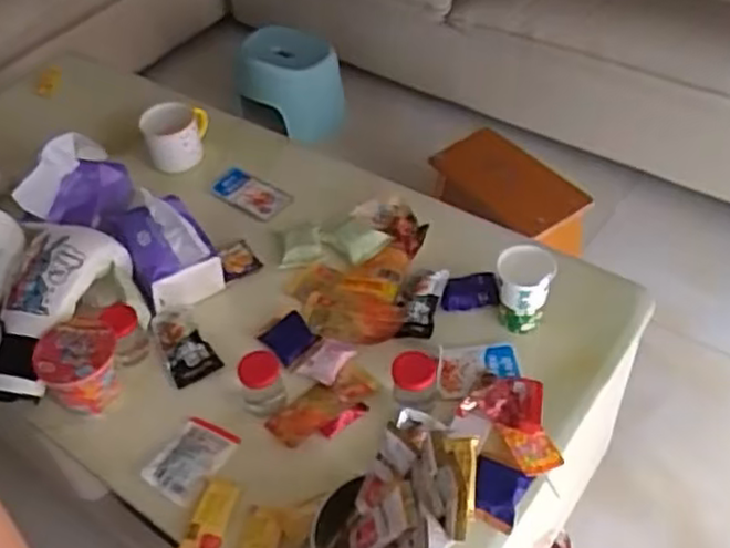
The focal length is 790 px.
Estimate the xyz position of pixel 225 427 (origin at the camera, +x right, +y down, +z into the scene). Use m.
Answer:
(-0.167, 0.181, 0.929)

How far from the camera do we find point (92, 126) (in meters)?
1.47

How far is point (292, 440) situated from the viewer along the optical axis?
888 mm

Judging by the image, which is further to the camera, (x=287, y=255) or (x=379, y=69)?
(x=379, y=69)

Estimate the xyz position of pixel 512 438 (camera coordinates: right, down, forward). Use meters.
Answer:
(0.160, 0.180, 0.875)

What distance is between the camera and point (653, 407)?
1351 mm

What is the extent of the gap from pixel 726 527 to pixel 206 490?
816 millimetres

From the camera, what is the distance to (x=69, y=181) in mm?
1151

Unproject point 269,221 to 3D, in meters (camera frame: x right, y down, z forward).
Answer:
(-0.144, -0.078, 1.171)

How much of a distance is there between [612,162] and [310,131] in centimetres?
77.2

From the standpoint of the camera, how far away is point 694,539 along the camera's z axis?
1.22m

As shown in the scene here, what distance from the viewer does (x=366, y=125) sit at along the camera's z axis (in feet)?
6.80

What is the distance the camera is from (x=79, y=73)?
5.206 feet

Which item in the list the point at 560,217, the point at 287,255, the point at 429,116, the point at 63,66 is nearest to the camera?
the point at 287,255

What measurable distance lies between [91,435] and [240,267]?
299 mm

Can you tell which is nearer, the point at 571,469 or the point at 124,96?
the point at 571,469

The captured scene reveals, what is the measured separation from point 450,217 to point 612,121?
61.7 cm

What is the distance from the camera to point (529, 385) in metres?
0.93

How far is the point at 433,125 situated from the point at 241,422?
121.5 centimetres

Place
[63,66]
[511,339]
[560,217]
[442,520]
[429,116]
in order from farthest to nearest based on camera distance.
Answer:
1. [429,116]
2. [63,66]
3. [560,217]
4. [511,339]
5. [442,520]

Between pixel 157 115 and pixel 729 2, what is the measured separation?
976 millimetres

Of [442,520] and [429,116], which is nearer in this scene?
[442,520]

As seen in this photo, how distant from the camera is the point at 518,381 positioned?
929 millimetres
